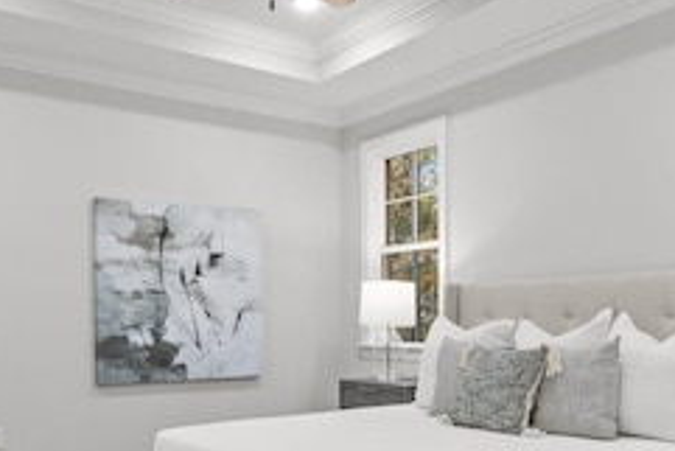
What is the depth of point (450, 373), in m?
3.82
